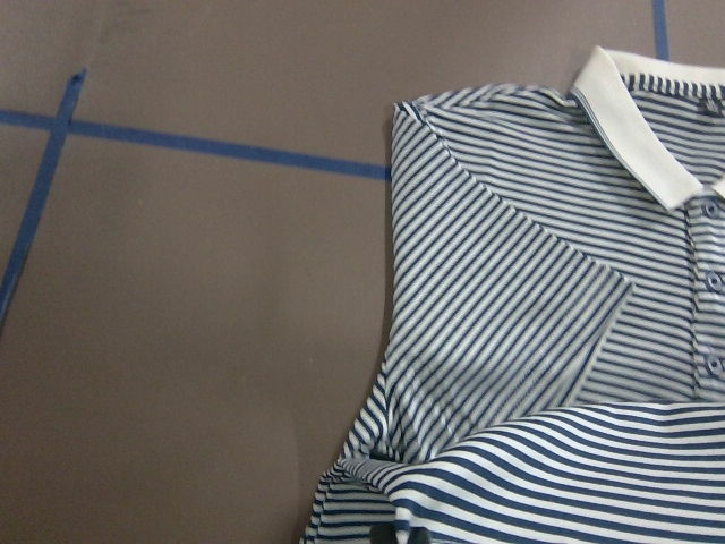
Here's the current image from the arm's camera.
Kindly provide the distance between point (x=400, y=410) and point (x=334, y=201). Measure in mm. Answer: They're about 133mm apart.
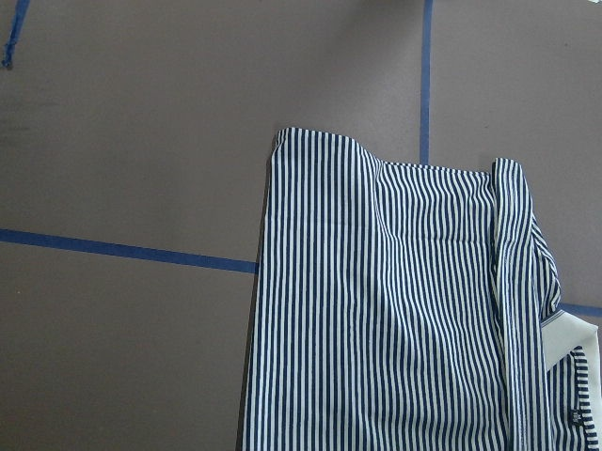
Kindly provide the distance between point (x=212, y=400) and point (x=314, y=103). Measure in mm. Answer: They're about 290mm apart.
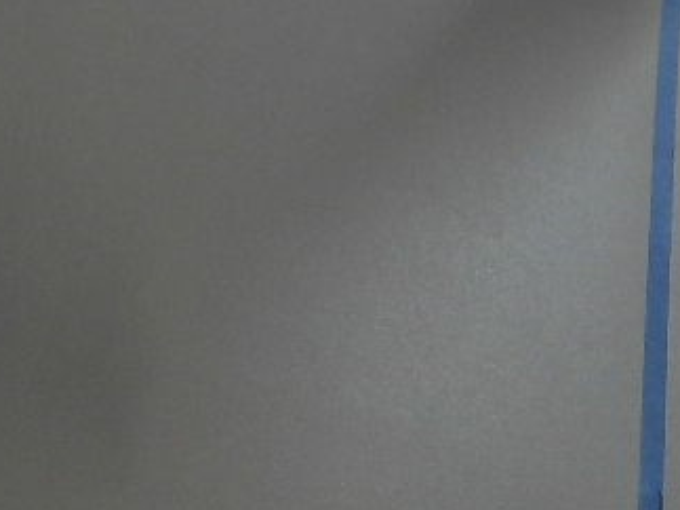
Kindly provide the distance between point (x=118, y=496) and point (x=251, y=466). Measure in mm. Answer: They're about 42mm apart.
